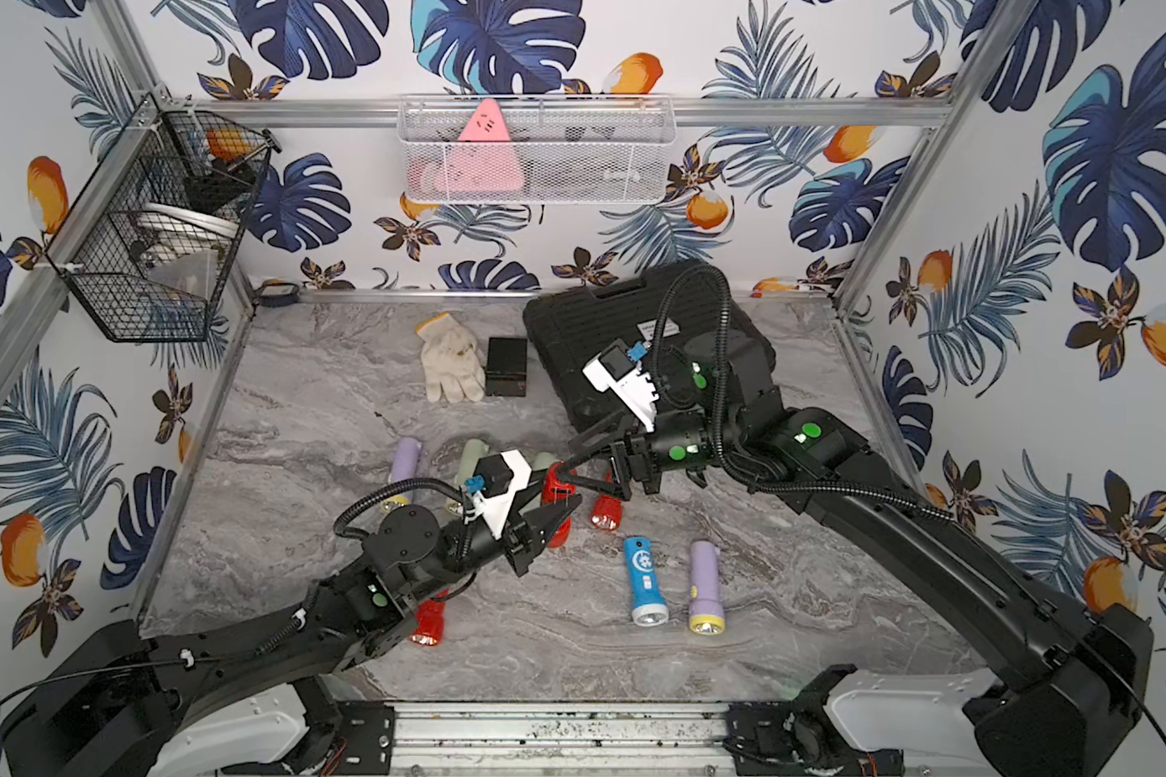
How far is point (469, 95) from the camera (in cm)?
95.2
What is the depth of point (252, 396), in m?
1.097
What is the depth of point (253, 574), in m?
0.897
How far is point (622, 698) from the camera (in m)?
0.796
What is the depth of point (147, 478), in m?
0.953
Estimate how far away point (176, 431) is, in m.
1.041
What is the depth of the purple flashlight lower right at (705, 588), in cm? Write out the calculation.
True size: about 13.2 cm
Edge pixels: (705, 538), (705, 637)
Size in pixels = 637 - 538 = 99 px
Focal length: about 630 px
Distance from the camera = focal length * true size / size in pixels = 630 * 13.2 / 99 = 84.0 cm
